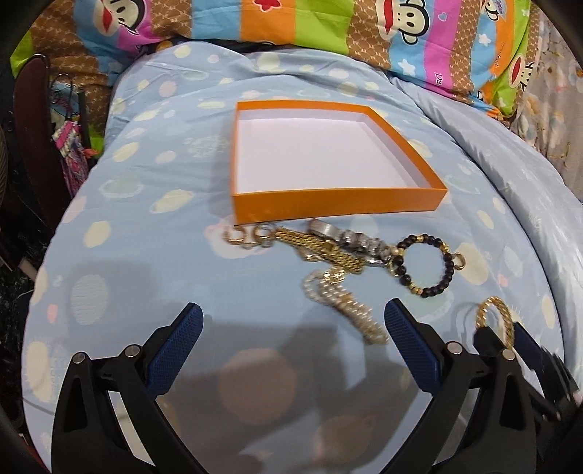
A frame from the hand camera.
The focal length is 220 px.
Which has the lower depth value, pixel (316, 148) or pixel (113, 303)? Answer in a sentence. Pretty sure it's pixel (113, 303).
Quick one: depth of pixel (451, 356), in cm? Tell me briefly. Estimated at 5.8 cm.
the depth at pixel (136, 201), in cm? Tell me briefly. Estimated at 18.9 cm.
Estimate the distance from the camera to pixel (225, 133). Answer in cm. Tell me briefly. Maybe 26.7 cm.
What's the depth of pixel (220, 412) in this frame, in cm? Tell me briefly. Depth: 9.8 cm.
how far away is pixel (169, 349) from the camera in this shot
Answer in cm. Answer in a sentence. I'd estimate 7.3 cm.
